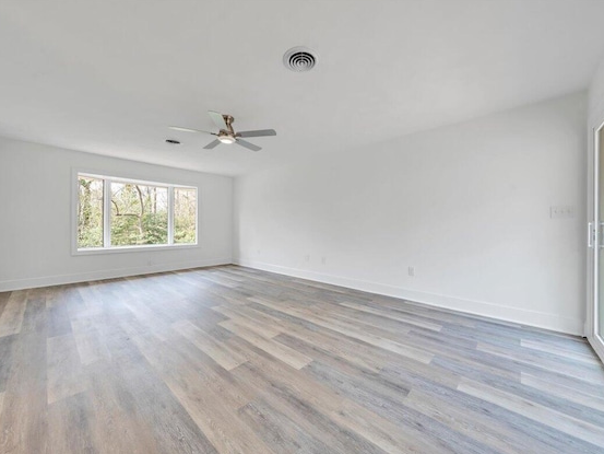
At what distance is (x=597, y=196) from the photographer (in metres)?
2.23

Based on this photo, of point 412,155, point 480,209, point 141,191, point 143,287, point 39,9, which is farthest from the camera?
point 141,191

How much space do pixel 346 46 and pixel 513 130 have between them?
2286 mm

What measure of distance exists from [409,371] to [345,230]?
107 inches

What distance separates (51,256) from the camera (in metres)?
4.31

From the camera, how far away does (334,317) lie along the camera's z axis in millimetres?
2933

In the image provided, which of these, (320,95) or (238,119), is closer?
(320,95)

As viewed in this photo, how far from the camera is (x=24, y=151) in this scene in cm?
402

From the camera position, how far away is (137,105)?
9.01 feet

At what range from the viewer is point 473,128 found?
309 cm

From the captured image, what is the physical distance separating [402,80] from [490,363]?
2.48 metres

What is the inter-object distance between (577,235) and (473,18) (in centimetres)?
235

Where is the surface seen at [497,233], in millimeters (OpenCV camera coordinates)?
(2280, 75, 2920)

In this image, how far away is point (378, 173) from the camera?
3.99 meters

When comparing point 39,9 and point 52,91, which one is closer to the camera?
point 39,9

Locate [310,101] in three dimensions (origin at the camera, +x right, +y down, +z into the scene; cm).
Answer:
(9, -133, 265)

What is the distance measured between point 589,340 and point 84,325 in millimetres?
4961

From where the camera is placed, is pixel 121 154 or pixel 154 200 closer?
pixel 121 154

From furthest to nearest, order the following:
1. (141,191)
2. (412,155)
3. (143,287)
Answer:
(141,191)
(143,287)
(412,155)

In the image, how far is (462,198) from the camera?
317 centimetres

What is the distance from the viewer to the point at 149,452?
46.7 inches

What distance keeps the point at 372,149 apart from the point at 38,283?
19.5ft

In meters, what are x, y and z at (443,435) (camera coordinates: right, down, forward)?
(0.74, 1.09, 1.30)
